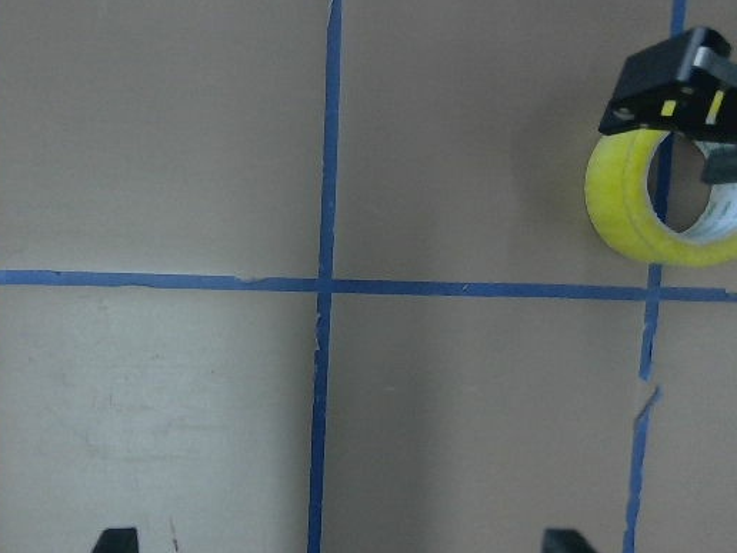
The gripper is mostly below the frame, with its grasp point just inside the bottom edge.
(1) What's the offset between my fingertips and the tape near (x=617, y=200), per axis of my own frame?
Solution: right: 21cm, then up: 10cm, then forward: 29cm
